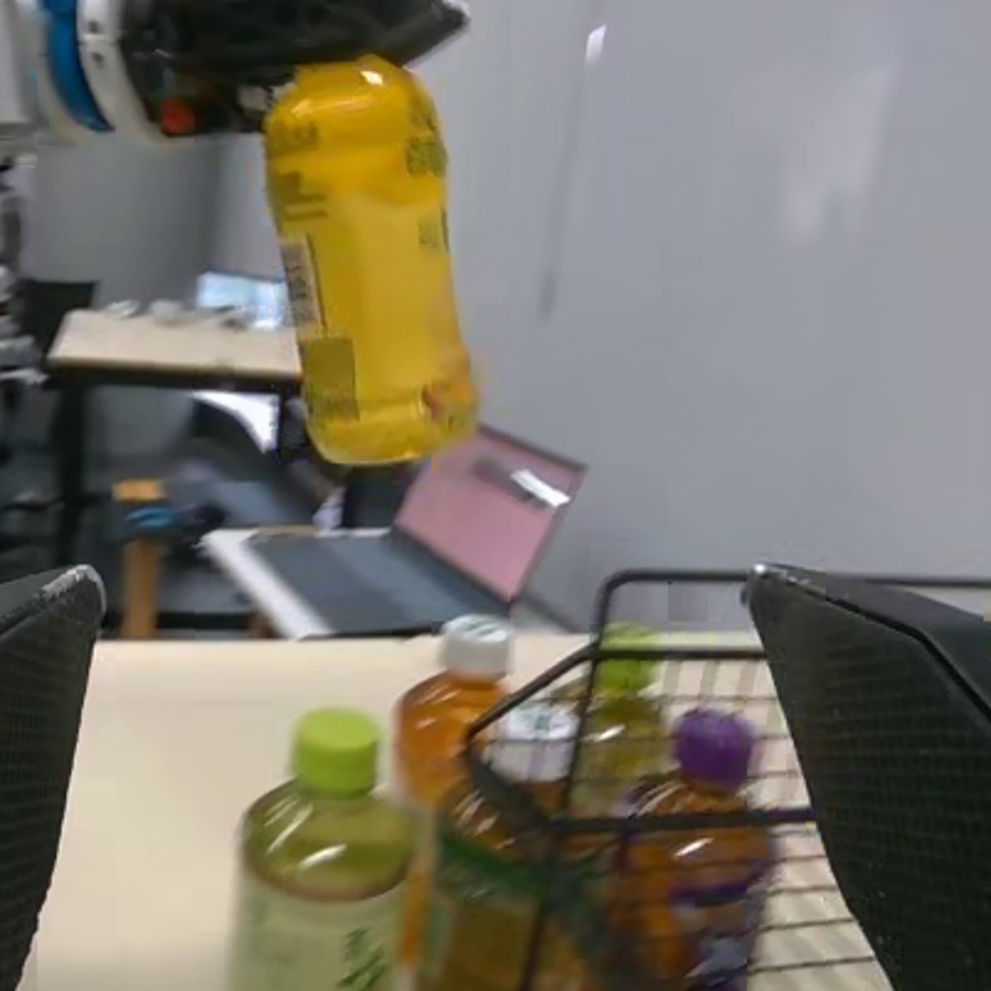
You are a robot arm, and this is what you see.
If you sort the white cap near (477, 644) and the purple cap near (716, 743) by negative x ascending, which is at index 0, the white cap near (477, 644) or the purple cap near (716, 743)?
the purple cap
If I push the purple cap near (716, 743) from its right side, will it move away from the centre or toward the centre of the photo?
toward the centre
